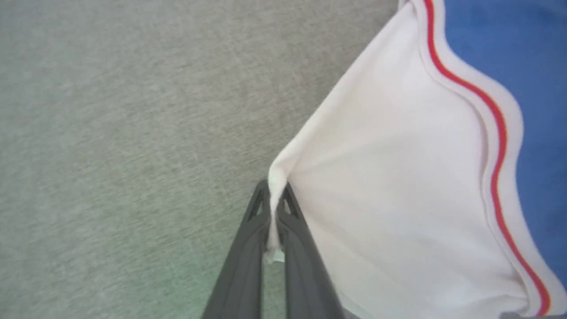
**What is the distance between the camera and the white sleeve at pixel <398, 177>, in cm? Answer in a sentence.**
The estimated depth of the white sleeve at pixel <398, 177> from the camera is 10.2 centimetres.

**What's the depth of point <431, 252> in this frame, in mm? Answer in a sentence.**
The camera sees point <431, 252> at a depth of 97 millimetres.

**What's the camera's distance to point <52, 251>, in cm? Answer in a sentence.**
The camera is separated from point <52, 251> by 9.9 centimetres.

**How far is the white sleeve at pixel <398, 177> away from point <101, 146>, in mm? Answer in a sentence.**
The white sleeve at pixel <398, 177> and point <101, 146> sit about 144 millimetres from each other.

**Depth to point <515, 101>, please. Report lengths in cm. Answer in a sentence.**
Looking through the camera, point <515, 101> is about 10.2 centimetres away.

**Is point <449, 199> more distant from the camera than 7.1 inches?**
no

